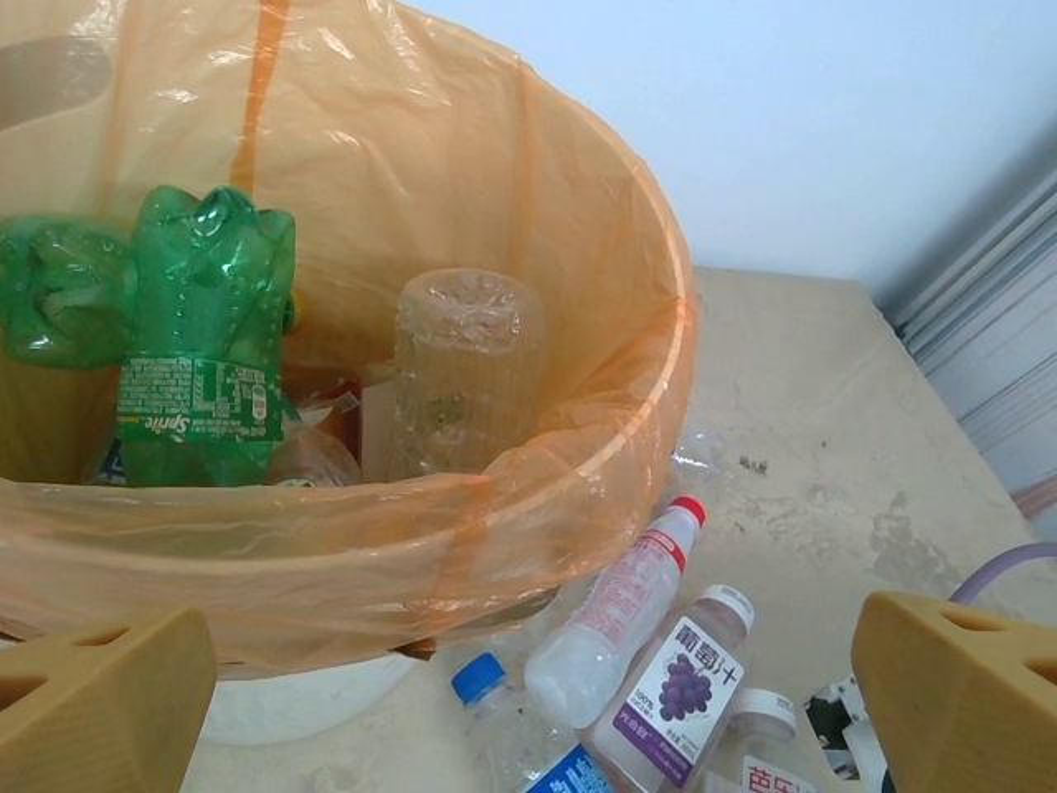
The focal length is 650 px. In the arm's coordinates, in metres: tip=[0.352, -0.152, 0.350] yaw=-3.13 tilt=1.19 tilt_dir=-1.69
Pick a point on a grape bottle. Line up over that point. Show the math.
Grape bottle: at (681, 684)
Going straight down, the gripper lands: below the picture
Gap right in the picture ≈ 0.199 m
Gap up in the picture ≈ 0.091 m
Picture right, in the arm's axes = (cos(yaw), sin(yaw)) = (cos(-3.13), sin(-3.13)) = (-1.000, -0.012)
Picture up, in the arm's axes = (-sin(yaw), cos(yaw)) = (0.012, -1.000)
Move = gap right × picture right + gap up × picture up = 0.199 × (-1.000, -0.012) + 0.091 × (0.012, -1.000) = (-0.198, -0.093) m
New position = tip + move = (0.352, -0.152) + (-0.198, -0.093) = (0.154, -0.245) m
Length of the move = √((-0.198)² + (-0.093)²) = 0.219 m
Already lined up (within 0.02 m)? 0.219 ≥ 0.02, so no
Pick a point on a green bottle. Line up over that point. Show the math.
Green bottle: at (207, 331)
Going straight down, the gripper lands: below the picture
Gap right in the picture ≈ -0.089 m
Gap up in the picture ≈ 0.134 m
Picture right, in the arm's axes = (cos(yaw), sin(yaw)) = (cos(-3.13), sin(-3.13)) = (-1.000, -0.012)
Picture up, in the arm's axes = (-sin(yaw), cos(yaw)) = (0.012, -1.000)
Move = gap right × picture right + gap up × picture up = -0.089 × (-1.000, -0.012) + 0.134 × (0.012, -1.000) = (0.091, -0.133) m
New position = tip + move = (0.352, -0.152) + (0.091, -0.133) = (0.443, -0.285) m
Length of the move = √(0.091² + (-0.133)²) = 0.161 m
Already lined up (within 0.02 m)? 0.161 ≥ 0.02, so no
